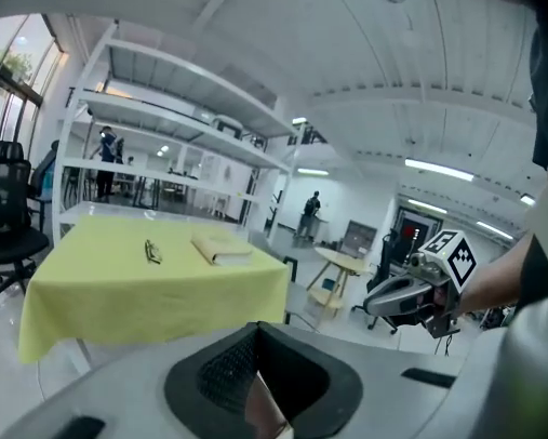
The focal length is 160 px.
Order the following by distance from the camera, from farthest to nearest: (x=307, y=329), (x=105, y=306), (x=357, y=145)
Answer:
(x=357, y=145) → (x=307, y=329) → (x=105, y=306)

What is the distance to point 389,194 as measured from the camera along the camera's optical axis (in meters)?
4.382

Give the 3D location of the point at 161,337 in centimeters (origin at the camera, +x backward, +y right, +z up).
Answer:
(-32.7, -31.7, -33.4)

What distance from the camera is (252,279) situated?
21.48 inches

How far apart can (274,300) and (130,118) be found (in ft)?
5.532

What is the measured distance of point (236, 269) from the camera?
1.674ft

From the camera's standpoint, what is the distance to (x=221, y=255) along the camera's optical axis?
49.4 cm

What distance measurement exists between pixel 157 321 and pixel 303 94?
3.090 meters

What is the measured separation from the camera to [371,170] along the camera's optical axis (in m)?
4.665

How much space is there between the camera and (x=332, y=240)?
17.346 feet

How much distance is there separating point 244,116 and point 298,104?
3.867 ft

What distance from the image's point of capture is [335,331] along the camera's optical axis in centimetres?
146.9

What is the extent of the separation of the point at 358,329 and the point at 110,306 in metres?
2.208

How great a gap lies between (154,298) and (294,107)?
9.238 ft

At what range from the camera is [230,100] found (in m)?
1.353

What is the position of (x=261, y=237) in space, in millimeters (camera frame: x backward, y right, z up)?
(-1249, -98, -136)

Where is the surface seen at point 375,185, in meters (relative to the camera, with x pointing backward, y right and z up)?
(-4.642, 3.053, 1.076)

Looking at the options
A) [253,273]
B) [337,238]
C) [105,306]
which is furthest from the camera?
[337,238]

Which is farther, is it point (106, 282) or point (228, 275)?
point (228, 275)

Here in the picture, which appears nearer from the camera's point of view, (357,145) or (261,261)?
(261,261)

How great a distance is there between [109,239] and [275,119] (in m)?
1.700

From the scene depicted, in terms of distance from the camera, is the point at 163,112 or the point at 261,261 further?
the point at 163,112

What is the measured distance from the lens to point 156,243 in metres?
0.488
